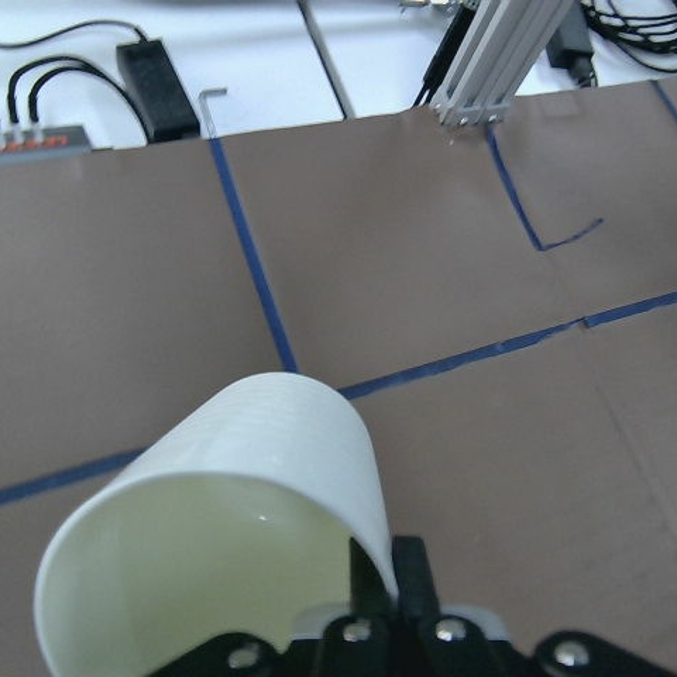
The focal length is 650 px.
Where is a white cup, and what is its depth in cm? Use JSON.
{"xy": [220, 535], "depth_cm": 19.8}
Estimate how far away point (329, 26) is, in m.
0.732
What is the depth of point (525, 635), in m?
0.429
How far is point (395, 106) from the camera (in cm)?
70.7
